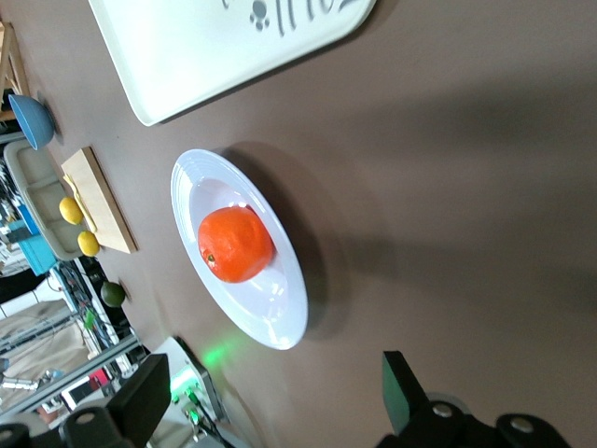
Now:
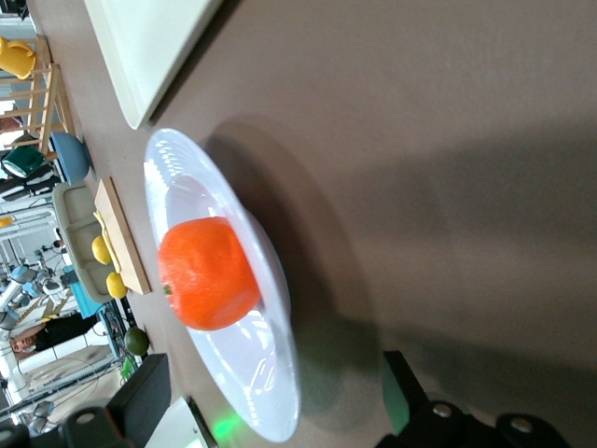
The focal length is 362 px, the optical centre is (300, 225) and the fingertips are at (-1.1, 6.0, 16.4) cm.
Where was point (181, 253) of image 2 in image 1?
[221, 234]
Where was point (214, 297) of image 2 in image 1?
[244, 262]
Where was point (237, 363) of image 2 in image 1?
[249, 303]
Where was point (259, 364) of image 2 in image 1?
[272, 303]
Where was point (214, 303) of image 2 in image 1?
[243, 266]
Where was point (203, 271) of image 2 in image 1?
[238, 246]
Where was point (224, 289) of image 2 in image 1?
[250, 257]
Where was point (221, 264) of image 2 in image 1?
[249, 241]
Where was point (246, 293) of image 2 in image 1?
[263, 258]
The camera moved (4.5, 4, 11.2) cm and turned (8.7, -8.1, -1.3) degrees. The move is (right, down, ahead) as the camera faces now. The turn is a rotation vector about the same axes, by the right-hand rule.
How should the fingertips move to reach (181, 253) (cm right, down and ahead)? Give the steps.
Same point in image 1: (221, 234)
Lens distortion: small
With the camera's turn undone = (221, 234) rotated by (-8.7, 8.1, 1.3) degrees = (272, 288)
Shift in x = 272 − 181 = 91 px
Pixels from centre = 272 − 300 = -28 px
Depth = (focal length × move right − pixels from centre × move ahead) / shift = (362 × 4.5 − (-28) × 11.2) / 91 = (1629 − (-313.6)) / 91 = 1942.6 / 91 = 21.3 cm
Right of the camera = (x − centre x) × depth / focal length = (181 − 300) × 21.3 / 362 = -7.0 cm
Down from the camera = (y − centre y) × depth / focal length = (253 − 225) × 21.3 / 362 = 1.6 cm
Offset = (right, down, depth) − fingertips = (-7.0, 1.6, 21.3) − (-1.1, 6.0, 16.4) = (-5.9, -4.4, 4.9) cm
Is that point where the fingertips would close? no
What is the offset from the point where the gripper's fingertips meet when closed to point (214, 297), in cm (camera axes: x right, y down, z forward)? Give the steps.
Same point in image 1: (244, 262)
Lens distortion: small
With the camera's turn undone = (244, 262) rotated by (-8.7, 8.1, 1.3) degrees = (293, 317)
Shift in x = 293 − 214 = 79 px
Pixels from centre = 293 − 300 = -7 px
Depth = (focal length × move right − pixels from centre × move ahead) / shift = (362 × 4.5 − (-7) × 11.2) / 79 = (1629 − (-78.4)) / 79 = 1707.4 / 79 = 21.6 cm
Right of the camera = (x − centre x) × depth / focal length = (214 − 300) × 21.6 / 362 = -5.1 cm
Down from the camera = (y − centre y) × depth / focal length = (297 − 225) × 21.6 / 362 = 4.3 cm
Offset = (right, down, depth) − fingertips = (-5.1, 4.3, 21.6) − (-1.1, 6.0, 16.4) = (-4.0, -1.7, 5.2) cm
Is that point where the fingertips would close? no
